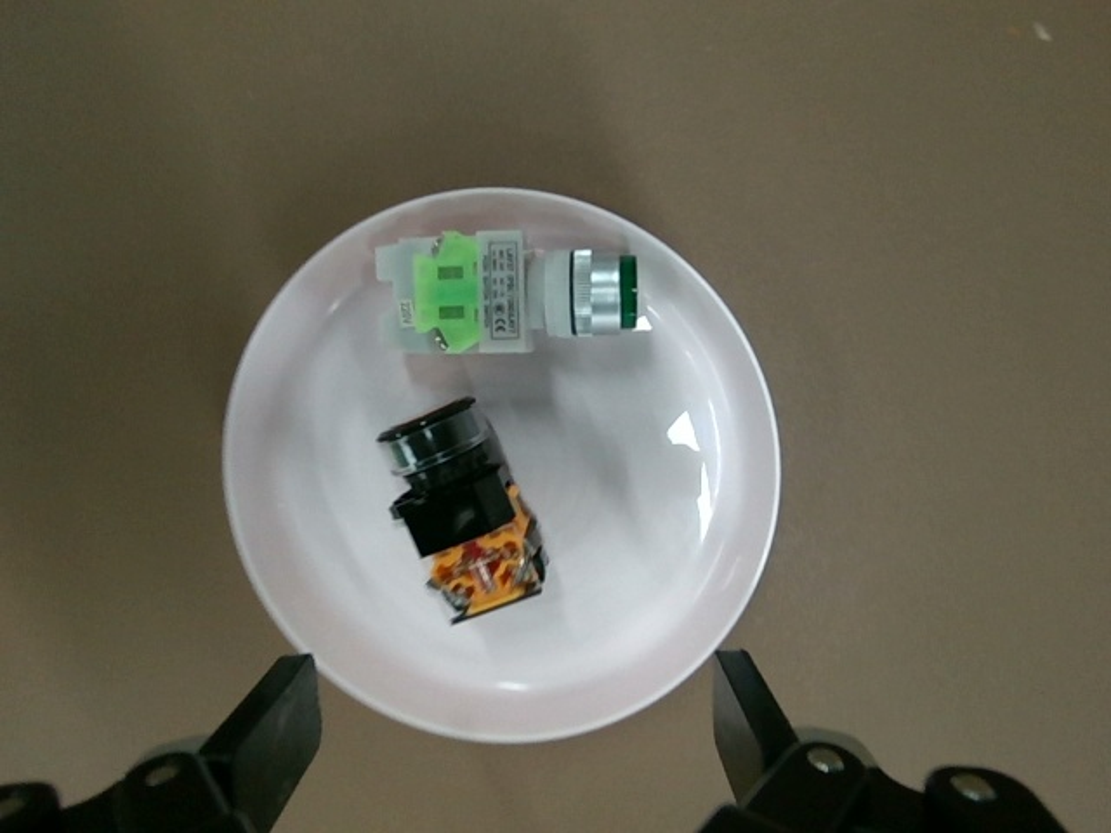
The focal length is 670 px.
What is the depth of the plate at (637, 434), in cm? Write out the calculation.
Physical span ≈ 18.5 cm
Edges: (224, 465), (778, 465)
Apparent span = 778 − 224 = 554 px
Depth = focal length × physical span / apparent span = 670 × 18.5 / 554 = 22.4 cm
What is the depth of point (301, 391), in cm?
23.5
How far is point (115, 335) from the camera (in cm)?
24.4
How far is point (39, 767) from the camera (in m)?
0.267
